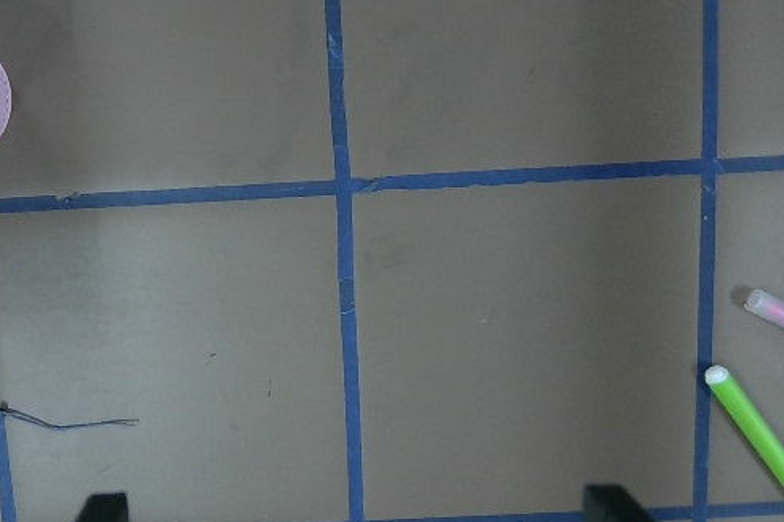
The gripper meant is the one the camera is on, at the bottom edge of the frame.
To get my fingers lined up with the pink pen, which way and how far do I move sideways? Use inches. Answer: 11.6 right
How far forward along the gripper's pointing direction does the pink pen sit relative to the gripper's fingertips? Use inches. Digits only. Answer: 12.9
